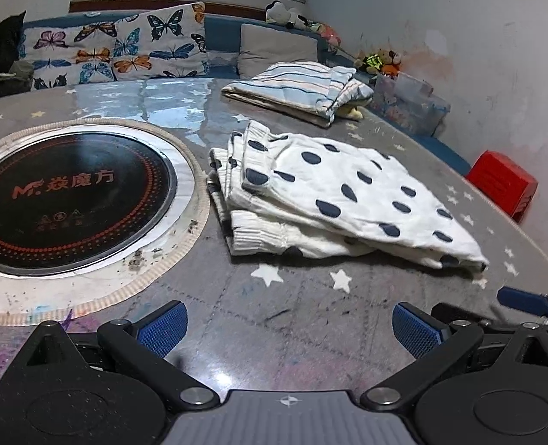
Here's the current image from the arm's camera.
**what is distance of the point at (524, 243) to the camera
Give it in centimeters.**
Approximately 37.8 centimeters

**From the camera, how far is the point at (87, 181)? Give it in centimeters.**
Approximately 27.5 centimeters

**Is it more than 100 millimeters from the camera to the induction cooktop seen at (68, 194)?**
Yes

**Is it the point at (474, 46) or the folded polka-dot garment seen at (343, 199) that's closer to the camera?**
The folded polka-dot garment seen at (343, 199)

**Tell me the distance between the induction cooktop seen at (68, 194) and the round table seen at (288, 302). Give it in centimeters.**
Approximately 22.1 centimeters

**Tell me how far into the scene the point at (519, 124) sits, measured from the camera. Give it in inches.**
Approximately 49.4 inches

